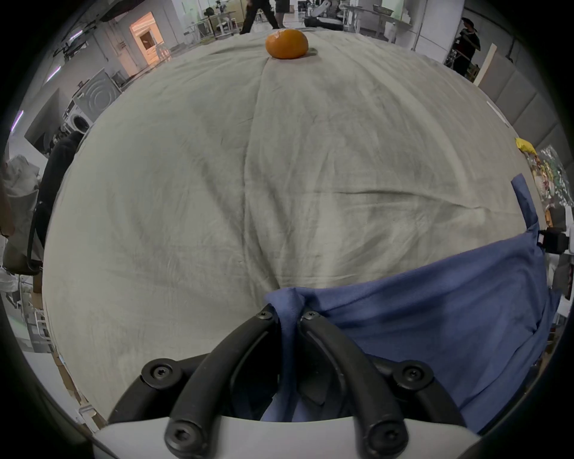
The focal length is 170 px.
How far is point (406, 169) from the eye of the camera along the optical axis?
0.12 m

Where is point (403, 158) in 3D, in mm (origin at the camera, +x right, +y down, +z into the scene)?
(102, -63, 118)

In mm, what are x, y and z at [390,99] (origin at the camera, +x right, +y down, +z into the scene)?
(126, -160, 142)

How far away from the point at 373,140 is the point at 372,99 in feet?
0.26

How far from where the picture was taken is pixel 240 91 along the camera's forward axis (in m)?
0.16

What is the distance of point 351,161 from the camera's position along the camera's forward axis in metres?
0.12

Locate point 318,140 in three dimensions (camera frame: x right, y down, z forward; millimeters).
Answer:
(25, -74, 127)

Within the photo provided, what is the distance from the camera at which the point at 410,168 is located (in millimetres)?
117

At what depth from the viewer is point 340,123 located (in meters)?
0.13

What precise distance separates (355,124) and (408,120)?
0.07 meters

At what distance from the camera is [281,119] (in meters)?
0.14

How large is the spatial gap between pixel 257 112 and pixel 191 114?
3.69 inches

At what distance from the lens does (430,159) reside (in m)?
0.12

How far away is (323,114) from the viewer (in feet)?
0.44

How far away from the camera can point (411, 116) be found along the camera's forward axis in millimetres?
133

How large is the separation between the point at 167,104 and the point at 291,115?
0.22 metres

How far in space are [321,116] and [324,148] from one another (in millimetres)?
41

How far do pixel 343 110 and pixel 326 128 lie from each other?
0.04 meters
